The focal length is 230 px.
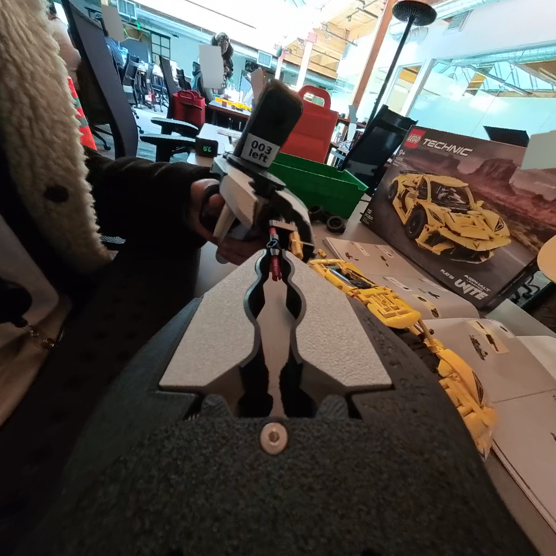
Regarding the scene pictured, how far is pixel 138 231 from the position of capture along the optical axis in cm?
31.7

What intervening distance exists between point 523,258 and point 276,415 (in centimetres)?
48.3

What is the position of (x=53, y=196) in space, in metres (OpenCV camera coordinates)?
(-0.183, -0.066, 0.190)

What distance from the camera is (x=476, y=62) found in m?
4.078

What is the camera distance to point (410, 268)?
525 mm

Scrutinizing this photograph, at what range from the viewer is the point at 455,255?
484 millimetres

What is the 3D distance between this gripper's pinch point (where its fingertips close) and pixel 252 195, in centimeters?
5.4

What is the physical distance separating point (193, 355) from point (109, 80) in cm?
134.4

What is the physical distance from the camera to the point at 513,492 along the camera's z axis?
0.662 ft

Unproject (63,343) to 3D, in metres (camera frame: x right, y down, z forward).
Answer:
(-0.172, 0.053, 0.187)

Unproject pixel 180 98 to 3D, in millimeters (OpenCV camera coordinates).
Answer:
(-1078, -1988, 2589)

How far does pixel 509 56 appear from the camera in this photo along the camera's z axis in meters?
3.599

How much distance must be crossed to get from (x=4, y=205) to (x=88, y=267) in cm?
8.8

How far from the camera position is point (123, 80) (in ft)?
11.051

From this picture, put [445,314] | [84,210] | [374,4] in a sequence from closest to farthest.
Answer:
[84,210] < [445,314] < [374,4]

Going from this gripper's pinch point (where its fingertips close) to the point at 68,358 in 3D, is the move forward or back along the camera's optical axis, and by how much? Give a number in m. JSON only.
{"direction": "forward", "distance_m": 0.027}

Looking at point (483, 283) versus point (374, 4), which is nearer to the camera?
point (483, 283)

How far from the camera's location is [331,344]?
0.248 feet

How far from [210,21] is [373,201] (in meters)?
6.281

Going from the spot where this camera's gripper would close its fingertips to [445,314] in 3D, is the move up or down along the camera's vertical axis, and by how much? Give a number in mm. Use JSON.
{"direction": "down", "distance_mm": 75}

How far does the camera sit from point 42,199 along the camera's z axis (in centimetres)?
18.7

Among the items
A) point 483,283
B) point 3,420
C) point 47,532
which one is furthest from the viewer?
point 483,283

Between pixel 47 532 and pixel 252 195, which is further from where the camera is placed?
pixel 252 195

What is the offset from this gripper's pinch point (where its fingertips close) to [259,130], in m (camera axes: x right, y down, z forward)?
(-0.020, -0.145, 0.101)

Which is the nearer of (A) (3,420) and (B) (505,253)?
(A) (3,420)

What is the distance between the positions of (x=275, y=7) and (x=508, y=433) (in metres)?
6.954

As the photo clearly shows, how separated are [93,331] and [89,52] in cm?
109.6
